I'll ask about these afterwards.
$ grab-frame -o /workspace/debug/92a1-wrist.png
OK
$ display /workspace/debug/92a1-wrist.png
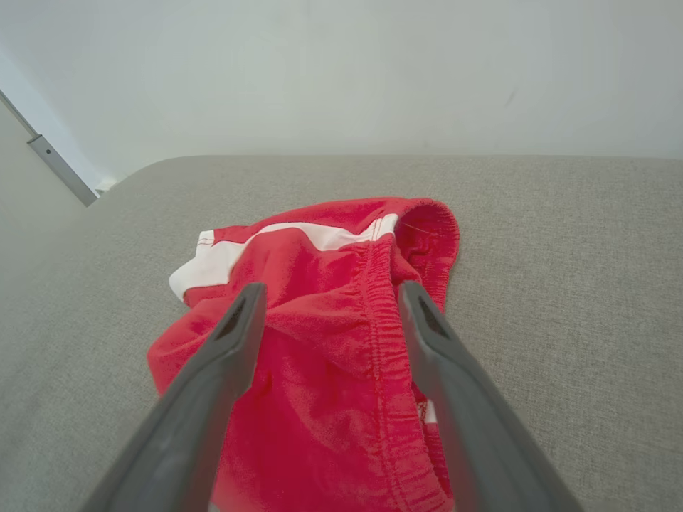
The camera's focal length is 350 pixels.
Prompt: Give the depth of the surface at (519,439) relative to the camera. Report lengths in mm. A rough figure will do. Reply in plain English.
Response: The camera is separated from the surface at (519,439) by 60 millimeters.

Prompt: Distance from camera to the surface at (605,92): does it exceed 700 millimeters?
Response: No.

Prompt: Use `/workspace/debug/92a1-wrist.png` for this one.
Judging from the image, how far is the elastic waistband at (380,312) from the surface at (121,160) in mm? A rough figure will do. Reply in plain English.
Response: distance from the elastic waistband at (380,312) to the surface at (121,160) is roughly 1019 millimeters

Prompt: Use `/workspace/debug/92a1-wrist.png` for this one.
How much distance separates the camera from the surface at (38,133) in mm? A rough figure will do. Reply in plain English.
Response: From where the picture was taken, the surface at (38,133) is about 906 millimeters away.

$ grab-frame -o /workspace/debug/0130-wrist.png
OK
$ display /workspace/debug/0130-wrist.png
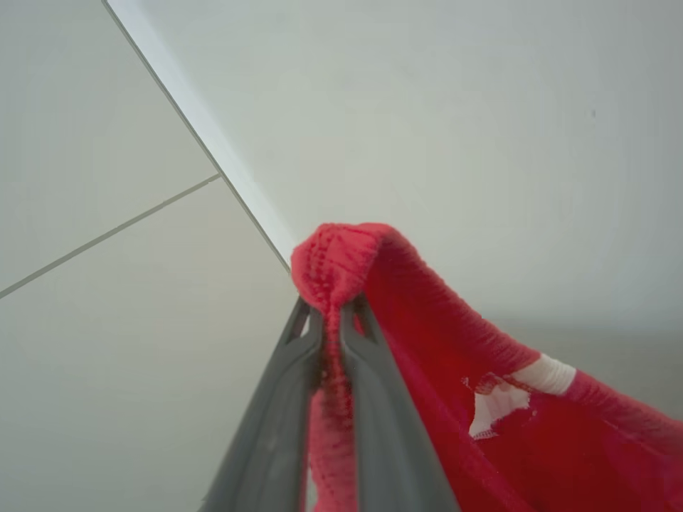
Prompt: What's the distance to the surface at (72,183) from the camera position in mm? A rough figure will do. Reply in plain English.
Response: From the look of it, the surface at (72,183) is 530 millimeters from the camera.

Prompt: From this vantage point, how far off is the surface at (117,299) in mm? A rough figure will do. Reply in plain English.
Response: From where the picture was taken, the surface at (117,299) is about 553 millimeters away.

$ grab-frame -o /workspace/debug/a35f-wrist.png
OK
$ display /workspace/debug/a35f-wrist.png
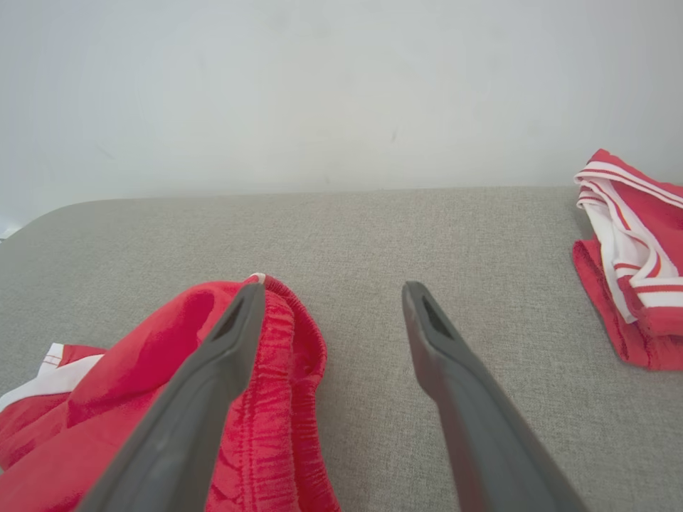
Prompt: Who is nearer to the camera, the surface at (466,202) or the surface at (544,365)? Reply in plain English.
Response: Of the surface at (466,202) and the surface at (544,365), the camera is closer to the surface at (544,365).

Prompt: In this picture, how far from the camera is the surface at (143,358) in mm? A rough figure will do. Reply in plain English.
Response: The camera is separated from the surface at (143,358) by 169 millimeters.

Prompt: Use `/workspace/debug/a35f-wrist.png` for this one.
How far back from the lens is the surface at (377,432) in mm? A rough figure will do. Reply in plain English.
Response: From the lens, the surface at (377,432) is about 184 millimeters away.

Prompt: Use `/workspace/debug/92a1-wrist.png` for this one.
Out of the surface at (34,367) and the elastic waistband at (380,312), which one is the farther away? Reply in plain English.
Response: Depth comparison of the surface at (34,367) and the elastic waistband at (380,312): the farther is the surface at (34,367).

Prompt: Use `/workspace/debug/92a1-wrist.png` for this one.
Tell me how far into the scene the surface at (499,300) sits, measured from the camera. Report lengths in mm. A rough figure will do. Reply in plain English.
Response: Relative to the camera, the surface at (499,300) sits at a depth of 211 millimeters.

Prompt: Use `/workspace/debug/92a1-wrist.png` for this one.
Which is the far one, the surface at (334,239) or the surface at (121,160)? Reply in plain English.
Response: Between the surface at (121,160) and the surface at (334,239), the one that lies farther from the camera is the surface at (121,160).

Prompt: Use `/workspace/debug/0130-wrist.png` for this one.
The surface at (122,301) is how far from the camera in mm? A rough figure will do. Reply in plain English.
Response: The z-distance from the camera to the surface at (122,301) is 557 millimeters.

